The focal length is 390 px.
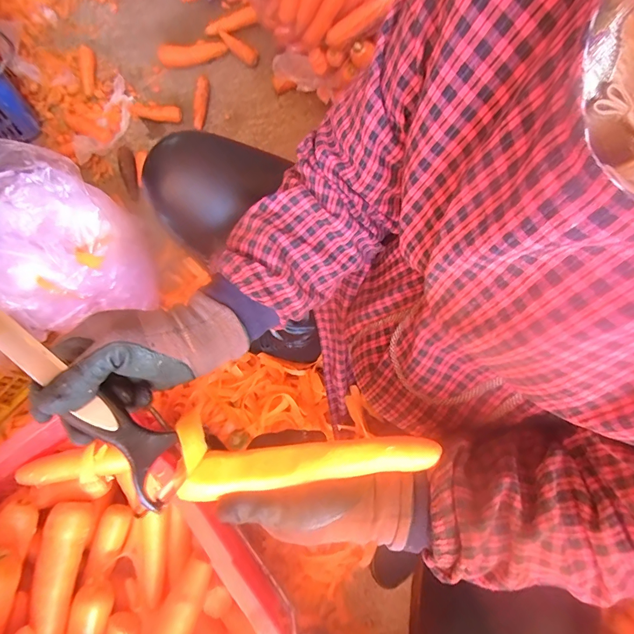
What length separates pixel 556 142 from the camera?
0.156 metres

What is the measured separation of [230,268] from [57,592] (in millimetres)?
460

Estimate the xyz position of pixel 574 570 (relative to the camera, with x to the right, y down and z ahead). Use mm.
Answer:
(182, 180, 273)

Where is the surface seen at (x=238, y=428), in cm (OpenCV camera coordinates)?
(-14.2, 20.3, 70.1)

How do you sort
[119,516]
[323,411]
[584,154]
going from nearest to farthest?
[584,154], [119,516], [323,411]

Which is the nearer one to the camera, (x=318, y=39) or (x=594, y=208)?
(x=594, y=208)

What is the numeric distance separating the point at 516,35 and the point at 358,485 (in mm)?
306

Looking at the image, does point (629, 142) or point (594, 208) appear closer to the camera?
point (594, 208)

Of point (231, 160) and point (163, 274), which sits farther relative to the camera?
point (163, 274)

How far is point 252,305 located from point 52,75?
1.206 m

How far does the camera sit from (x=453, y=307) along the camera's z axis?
0.846ft

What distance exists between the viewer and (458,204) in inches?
8.58

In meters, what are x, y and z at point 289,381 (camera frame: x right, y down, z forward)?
(-0.051, 0.122, 0.724)

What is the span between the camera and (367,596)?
2.183 ft

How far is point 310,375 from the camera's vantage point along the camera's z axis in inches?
28.49

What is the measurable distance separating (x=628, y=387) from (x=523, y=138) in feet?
0.475

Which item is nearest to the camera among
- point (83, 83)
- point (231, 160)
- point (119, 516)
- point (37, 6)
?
point (231, 160)

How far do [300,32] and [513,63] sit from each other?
0.806 m

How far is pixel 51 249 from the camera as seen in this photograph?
1.875ft

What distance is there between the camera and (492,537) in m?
0.285

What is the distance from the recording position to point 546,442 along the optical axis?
32.2cm

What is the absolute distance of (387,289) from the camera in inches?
15.92

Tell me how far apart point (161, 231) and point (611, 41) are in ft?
2.795
